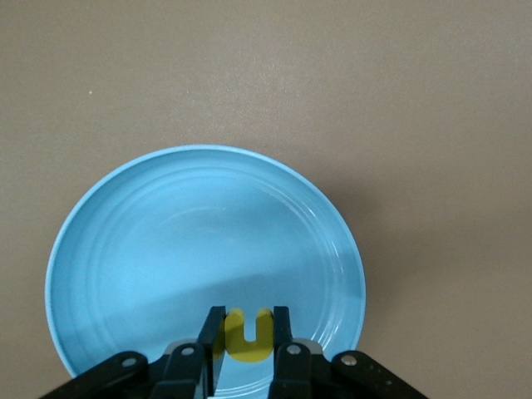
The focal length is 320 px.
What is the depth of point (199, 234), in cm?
21.1
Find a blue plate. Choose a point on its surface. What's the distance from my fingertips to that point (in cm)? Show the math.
Where the fingertips would meet: at (248, 324), depth: about 16.4 cm
Blue plate: at (191, 229), depth: about 21.0 cm
Ahead = object depth - fingertip depth = 21.0 - 16.4 = 4.6 cm
Right of the fingertips: about -4.0 cm
Down from the fingertips: about -4.5 cm
Distance = sqrt(ahead^2 + right^2 + down^2) = sqrt(4.6^2 + (-4.0)^2 + (-4.5)^2) = 7.6 cm
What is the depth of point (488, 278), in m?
0.23
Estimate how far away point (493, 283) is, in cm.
23.2
